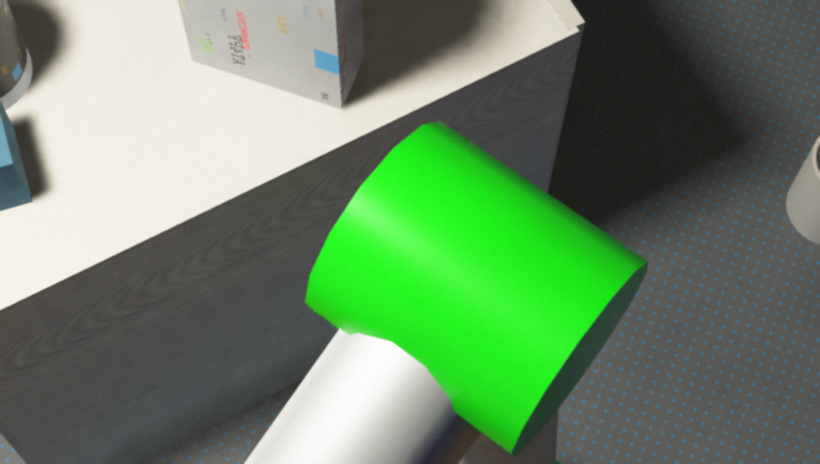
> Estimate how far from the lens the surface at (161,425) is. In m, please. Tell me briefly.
Looks like 1.16 m.
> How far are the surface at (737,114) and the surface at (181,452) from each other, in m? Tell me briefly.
Just about 0.55 m.
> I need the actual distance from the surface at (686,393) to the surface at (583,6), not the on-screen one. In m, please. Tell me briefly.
I'd say 0.36 m.
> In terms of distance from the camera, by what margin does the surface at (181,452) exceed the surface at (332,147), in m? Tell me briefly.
About 0.31 m.
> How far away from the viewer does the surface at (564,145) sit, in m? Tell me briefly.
About 1.32 m from the camera.
